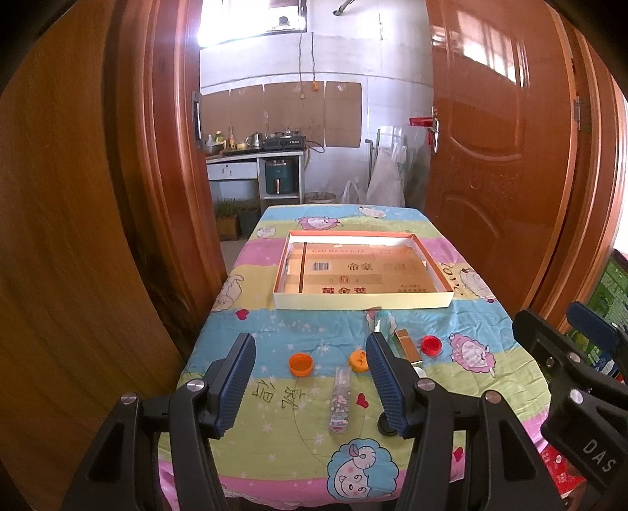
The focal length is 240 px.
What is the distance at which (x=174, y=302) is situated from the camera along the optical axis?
0.994 ft

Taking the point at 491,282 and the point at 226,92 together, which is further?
the point at 226,92

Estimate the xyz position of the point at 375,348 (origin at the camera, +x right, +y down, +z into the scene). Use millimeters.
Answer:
(29, 34, 104)

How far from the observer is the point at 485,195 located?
67.2cm

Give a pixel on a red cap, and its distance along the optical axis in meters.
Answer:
[431,346], 0.296 meters

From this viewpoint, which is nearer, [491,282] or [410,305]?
[410,305]

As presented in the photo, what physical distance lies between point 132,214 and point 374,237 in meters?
0.487

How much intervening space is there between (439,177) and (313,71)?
63.84 inches

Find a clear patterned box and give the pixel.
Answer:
[340,399]

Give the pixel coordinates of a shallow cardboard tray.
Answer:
(361,303)

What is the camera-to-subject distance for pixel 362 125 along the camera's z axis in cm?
190.7

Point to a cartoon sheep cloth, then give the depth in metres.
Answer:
(283, 429), 0.219 metres

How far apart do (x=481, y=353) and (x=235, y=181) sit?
2199mm

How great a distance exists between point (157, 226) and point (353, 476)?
368mm

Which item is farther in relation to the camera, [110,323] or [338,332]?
[338,332]

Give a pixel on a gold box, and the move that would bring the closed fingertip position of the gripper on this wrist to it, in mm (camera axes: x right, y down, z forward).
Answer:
(407, 345), offset (127, 59, 161)

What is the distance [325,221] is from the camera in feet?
2.248

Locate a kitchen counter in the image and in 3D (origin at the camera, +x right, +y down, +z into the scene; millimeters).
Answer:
[255, 156], at (-421, -882, 1615)

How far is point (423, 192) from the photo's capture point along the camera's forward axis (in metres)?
1.591

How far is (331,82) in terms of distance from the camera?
1.680 metres

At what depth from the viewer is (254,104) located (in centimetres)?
180.7

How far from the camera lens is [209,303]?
392 mm

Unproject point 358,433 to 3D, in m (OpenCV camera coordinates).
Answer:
(0.050, 0.170, 0.214)
